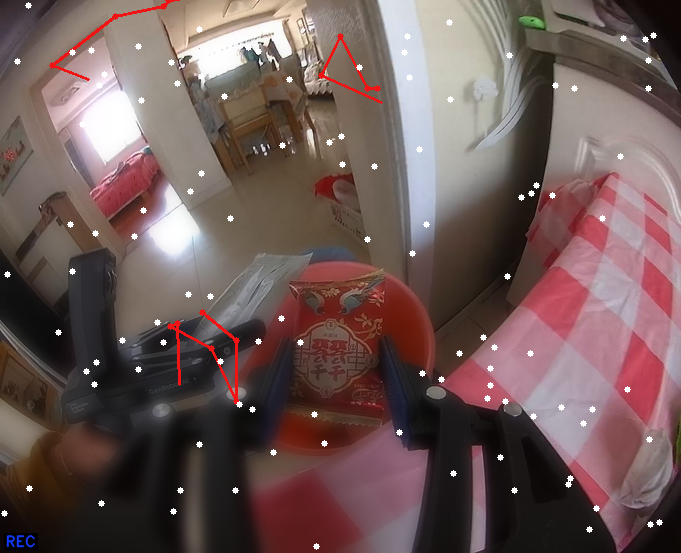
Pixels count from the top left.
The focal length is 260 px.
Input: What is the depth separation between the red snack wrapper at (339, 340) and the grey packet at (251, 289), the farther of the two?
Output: 11.1 cm.
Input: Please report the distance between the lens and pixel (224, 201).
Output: 181.6 cm.
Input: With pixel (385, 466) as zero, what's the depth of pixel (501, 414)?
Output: -5.0 cm.
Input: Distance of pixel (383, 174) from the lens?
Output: 35.7 cm.
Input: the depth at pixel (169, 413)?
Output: 6.2 cm.
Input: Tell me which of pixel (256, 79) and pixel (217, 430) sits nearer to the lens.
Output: Pixel (217, 430).
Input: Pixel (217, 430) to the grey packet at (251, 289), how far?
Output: 18.2 cm.
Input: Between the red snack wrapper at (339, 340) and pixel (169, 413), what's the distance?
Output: 8.1 cm.
